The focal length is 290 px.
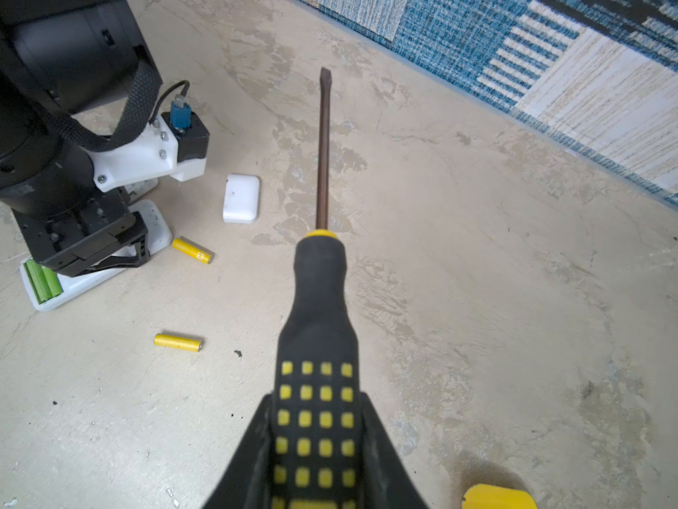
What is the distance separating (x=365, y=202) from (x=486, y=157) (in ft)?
0.624

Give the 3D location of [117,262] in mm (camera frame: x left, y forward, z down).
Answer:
(202, 244, 7)

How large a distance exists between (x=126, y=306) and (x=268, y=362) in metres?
0.152

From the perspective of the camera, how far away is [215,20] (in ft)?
1.305

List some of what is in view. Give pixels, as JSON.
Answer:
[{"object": "screwdriver", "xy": [321, 272]}]

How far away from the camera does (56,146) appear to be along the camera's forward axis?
0.530 ft

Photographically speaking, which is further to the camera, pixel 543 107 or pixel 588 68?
pixel 543 107

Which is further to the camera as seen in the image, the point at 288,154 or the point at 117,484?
the point at 288,154

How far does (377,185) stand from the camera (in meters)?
0.367

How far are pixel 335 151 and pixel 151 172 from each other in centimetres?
22.0

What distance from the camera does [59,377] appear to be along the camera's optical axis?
242 mm

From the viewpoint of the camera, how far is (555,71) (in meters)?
0.409

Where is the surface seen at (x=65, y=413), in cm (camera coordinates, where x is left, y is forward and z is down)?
(24.5, 23.6, 13.3)

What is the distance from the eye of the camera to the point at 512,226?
0.387 metres

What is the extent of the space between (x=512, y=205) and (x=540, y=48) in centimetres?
19.5

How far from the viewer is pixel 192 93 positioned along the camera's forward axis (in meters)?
0.355

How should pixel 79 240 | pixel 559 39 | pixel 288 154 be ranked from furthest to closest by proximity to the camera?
pixel 559 39
pixel 288 154
pixel 79 240

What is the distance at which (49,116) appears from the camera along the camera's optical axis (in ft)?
0.436
